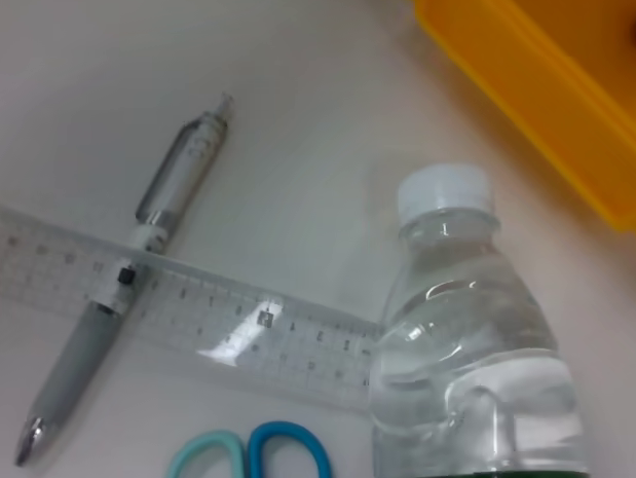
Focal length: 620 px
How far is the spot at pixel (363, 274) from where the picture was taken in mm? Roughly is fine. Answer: 227mm.
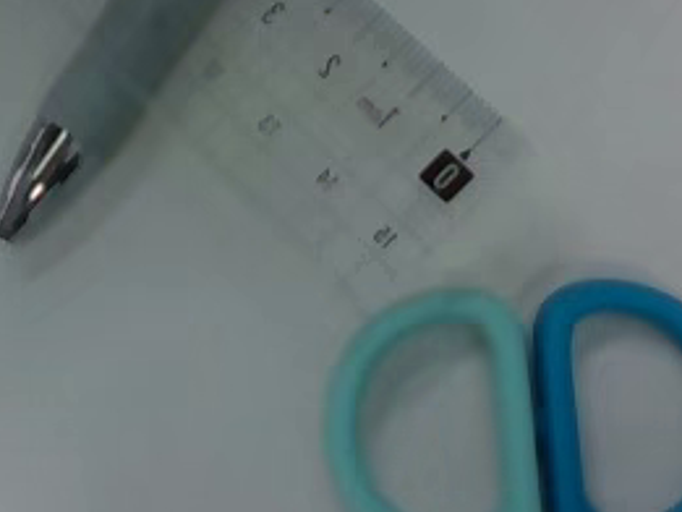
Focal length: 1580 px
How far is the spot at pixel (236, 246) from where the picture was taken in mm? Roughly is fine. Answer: 205mm.
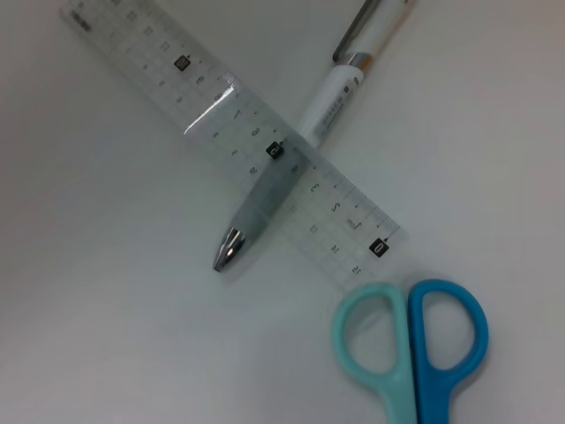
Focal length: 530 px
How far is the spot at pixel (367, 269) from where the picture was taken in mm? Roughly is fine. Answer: 188mm.
